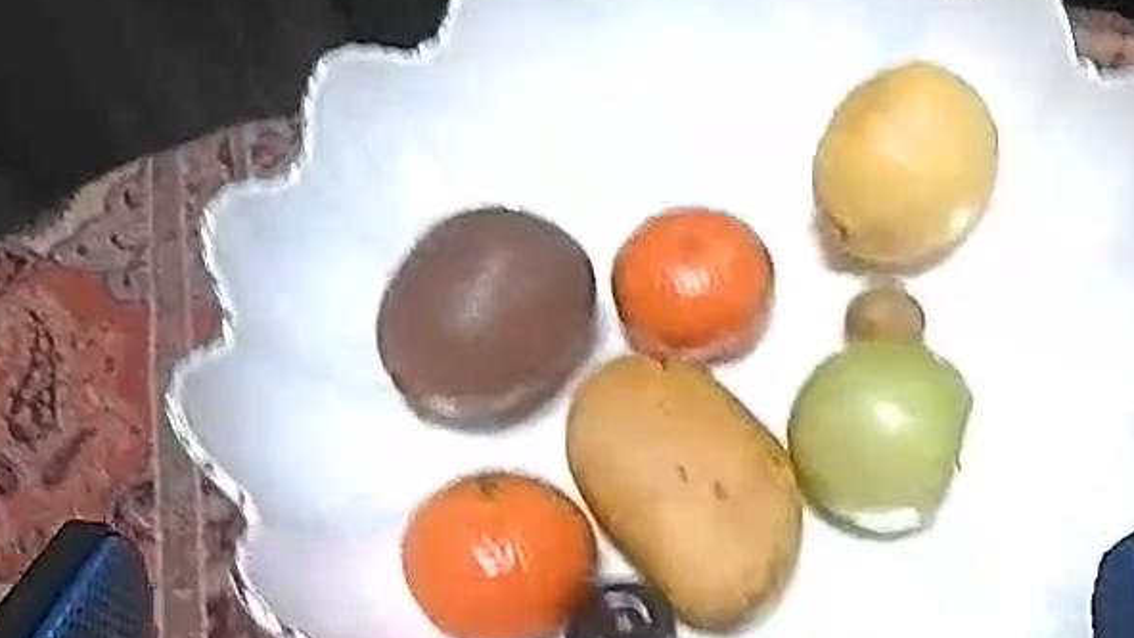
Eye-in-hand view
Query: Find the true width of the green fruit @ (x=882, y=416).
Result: From the image, the width of the green fruit @ (x=882, y=416) is estimated at 43 mm.
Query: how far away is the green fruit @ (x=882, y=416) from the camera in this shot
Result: The green fruit @ (x=882, y=416) has a depth from the camera of 277 mm.
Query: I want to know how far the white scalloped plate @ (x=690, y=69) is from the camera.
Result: The white scalloped plate @ (x=690, y=69) sits 391 mm from the camera.
